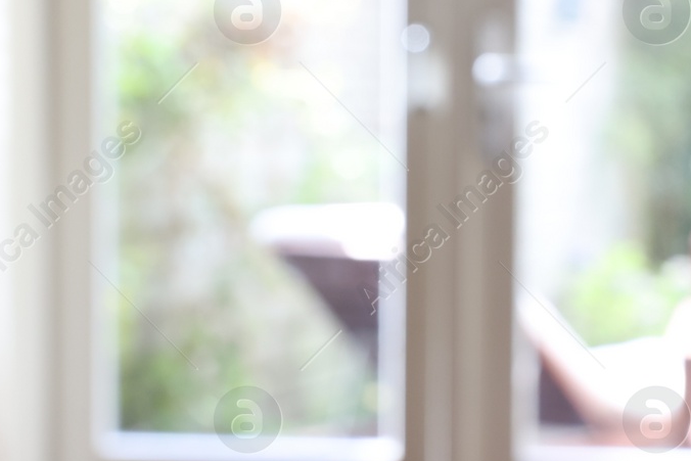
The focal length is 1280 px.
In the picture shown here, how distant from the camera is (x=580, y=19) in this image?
2.09m

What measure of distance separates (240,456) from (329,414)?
0.56ft

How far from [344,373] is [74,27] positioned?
0.75m

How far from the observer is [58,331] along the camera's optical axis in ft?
7.48

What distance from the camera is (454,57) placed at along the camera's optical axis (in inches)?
83.2

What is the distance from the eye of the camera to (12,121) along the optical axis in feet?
6.98

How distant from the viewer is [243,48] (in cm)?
220

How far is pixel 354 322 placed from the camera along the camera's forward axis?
7.24 ft

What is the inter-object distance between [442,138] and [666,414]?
1.95 feet

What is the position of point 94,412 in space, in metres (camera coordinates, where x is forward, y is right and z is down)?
(2.28, -0.43, 0.32)

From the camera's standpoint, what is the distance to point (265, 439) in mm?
2242

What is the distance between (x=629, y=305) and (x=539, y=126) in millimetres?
334

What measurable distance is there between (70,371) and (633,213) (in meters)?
1.01

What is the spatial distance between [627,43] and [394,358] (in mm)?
657

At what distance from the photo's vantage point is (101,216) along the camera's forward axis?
2.25 m

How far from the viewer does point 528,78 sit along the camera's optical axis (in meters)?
2.10

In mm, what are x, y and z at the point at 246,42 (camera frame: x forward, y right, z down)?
(2194, -166, -319)

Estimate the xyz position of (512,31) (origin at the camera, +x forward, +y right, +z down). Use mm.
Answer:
(2094, 276, -328)
